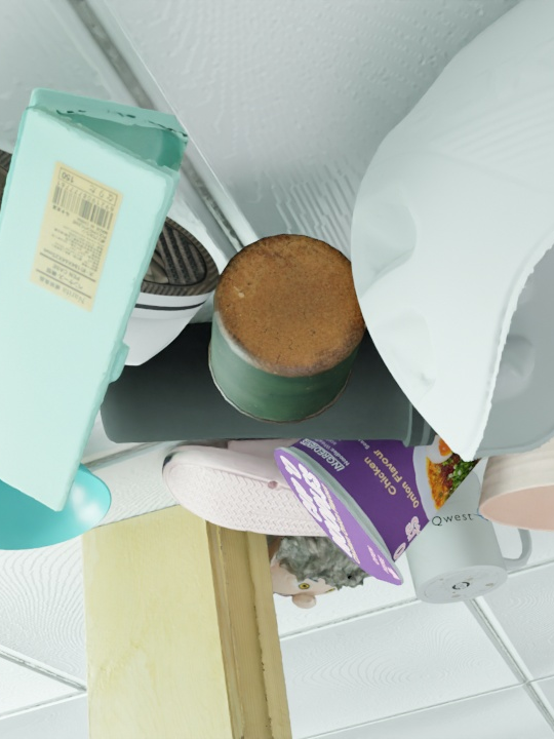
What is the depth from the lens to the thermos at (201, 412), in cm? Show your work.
Opposite edges: (101, 423), (429, 425)
Real size parallel to the image plane ≈ 21.3 cm
Size in the image = √((429 - 101)² + (425 - 423)²) = 328 px
Focal length ≈ 940 px
Distance = focal length · real size / size in the image = 940 · 21.3 / 328 = 61.0 cm
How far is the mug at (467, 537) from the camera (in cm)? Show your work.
Opposite edges: (428, 603), (519, 530)
Real size parallel to the image plane ≈ 10.7 cm
Size in the image = √((519 - 428)² + (603 - 530)²) = 117 px
Distance = focal length · real size / size in the image = 940 · 10.7 / 117 = 86.0 cm
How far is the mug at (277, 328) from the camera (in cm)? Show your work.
Opposite edges: (286, 235), (286, 422)
Real size parallel to the image plane ≈ 10.4 cm
Size in the image = 422 - 235 = 187 px
Distance = focal length · real size / size in the image = 940 · 10.4 / 187 = 52.3 cm
